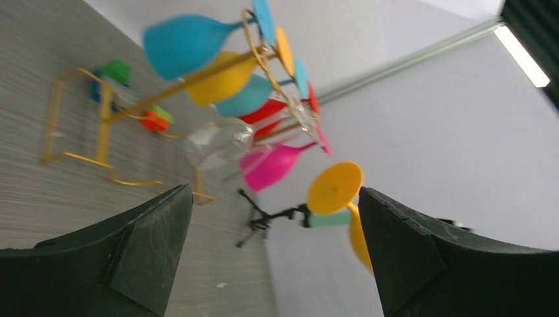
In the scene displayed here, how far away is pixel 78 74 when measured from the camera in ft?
1.609

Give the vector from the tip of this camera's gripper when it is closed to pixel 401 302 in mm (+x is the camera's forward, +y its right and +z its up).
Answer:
(-51, 46, -32)

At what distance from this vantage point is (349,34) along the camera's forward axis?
2.758 feet

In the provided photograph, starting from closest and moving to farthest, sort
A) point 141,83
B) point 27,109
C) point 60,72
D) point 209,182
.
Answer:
1. point 27,109
2. point 60,72
3. point 141,83
4. point 209,182

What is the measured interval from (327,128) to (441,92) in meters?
0.389

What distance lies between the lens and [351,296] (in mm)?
836

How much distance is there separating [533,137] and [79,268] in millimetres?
1050

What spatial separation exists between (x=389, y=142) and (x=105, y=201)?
819mm

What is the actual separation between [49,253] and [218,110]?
0.493 m

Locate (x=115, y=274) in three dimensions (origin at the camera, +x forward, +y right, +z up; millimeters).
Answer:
(80, -47, -33)

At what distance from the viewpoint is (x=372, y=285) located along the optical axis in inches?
32.41

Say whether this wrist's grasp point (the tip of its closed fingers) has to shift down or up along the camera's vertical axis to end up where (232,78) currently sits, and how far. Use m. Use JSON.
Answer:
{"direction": "up", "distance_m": 0.145}

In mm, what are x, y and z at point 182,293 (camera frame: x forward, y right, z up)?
(535, -183, -254)

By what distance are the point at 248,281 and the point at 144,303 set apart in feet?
2.364

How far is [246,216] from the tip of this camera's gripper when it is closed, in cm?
76.3

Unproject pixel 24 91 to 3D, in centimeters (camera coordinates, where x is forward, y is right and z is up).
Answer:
(39.8, -36.0, 9.6)

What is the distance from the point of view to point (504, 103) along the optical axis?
33.20 inches

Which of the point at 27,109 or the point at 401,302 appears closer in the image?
the point at 401,302

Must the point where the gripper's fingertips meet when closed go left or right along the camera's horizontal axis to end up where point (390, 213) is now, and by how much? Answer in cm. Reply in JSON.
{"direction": "right", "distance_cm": 4.6}

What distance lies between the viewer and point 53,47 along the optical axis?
0.464m

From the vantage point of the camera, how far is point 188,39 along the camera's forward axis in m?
0.373

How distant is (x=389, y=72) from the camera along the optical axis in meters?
1.008

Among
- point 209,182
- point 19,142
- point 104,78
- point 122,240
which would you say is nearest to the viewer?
point 122,240

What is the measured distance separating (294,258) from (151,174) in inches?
22.09

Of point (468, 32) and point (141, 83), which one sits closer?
point (141, 83)

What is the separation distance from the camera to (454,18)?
0.869 m

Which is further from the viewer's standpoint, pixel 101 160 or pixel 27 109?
pixel 101 160
